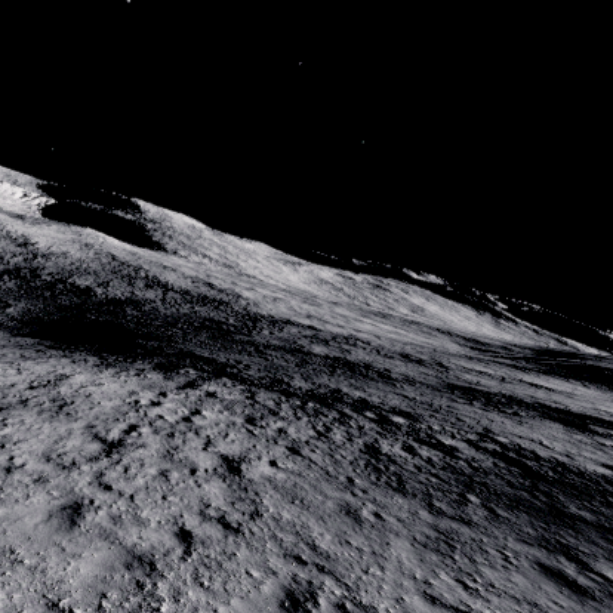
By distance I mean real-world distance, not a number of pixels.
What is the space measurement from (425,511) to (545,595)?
3359 mm

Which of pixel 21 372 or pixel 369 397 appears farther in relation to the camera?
pixel 369 397

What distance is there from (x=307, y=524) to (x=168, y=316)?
178 ft

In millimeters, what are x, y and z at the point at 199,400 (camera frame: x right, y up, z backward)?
(-4630, -4107, -19771)

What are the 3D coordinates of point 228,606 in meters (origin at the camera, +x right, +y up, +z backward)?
(-1.09, -4.17, -6.28)

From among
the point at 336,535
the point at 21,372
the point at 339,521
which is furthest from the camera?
the point at 21,372

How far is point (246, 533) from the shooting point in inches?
337

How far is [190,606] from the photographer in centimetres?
609

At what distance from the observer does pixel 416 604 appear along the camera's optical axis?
7.41m

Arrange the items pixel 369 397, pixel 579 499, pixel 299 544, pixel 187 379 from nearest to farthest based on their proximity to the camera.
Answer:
pixel 299 544 < pixel 579 499 < pixel 187 379 < pixel 369 397

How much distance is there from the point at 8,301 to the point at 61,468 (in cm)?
5599

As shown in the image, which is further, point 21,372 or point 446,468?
point 21,372

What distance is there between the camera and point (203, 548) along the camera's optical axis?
768cm

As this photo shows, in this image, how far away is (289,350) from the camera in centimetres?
4593

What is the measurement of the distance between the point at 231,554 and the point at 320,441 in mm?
8960

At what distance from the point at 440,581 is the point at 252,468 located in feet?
18.2

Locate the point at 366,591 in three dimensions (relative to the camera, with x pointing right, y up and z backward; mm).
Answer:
(947, -4628, -7480)

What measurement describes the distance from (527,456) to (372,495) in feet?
31.5

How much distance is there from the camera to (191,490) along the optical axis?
10.0 metres

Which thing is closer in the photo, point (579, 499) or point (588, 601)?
point (588, 601)

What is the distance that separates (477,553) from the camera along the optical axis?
981 centimetres

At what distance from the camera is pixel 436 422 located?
2322 centimetres

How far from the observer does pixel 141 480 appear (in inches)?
392
